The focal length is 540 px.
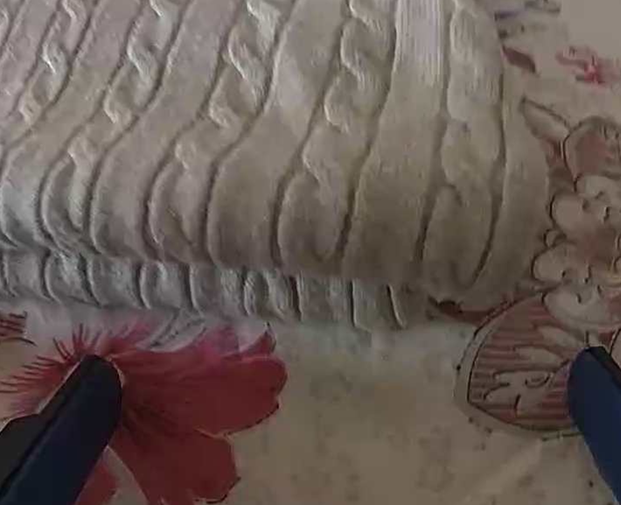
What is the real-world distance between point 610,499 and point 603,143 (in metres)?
0.114

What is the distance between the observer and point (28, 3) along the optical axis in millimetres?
138

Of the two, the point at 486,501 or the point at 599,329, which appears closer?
the point at 486,501

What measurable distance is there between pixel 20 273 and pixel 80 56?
0.198ft

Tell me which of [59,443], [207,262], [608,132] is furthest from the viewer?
[608,132]

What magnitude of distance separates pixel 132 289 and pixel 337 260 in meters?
0.055

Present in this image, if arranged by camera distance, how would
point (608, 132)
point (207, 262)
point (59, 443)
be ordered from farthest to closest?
1. point (608, 132)
2. point (207, 262)
3. point (59, 443)

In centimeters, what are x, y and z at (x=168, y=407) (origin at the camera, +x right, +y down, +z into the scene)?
(-3.3, 3.6, 11.8)

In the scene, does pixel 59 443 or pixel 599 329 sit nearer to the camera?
pixel 59 443

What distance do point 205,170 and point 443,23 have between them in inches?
2.72

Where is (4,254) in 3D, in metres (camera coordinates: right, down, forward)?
(-0.079, 0.002, 0.123)

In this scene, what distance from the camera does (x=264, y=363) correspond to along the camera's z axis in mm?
123

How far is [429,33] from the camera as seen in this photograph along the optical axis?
122 millimetres

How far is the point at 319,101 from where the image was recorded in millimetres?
116

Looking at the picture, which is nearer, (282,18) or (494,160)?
(494,160)

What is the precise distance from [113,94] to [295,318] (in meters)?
0.071

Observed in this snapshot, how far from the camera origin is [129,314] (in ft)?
0.440

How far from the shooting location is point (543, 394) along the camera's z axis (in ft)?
0.372

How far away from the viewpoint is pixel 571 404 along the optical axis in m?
0.106

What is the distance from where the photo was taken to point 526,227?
96 mm

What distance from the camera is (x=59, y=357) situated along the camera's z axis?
0.127m

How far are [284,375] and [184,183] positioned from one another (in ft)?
0.159

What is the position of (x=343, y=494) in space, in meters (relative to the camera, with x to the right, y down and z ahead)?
(0.006, 0.050, 0.104)
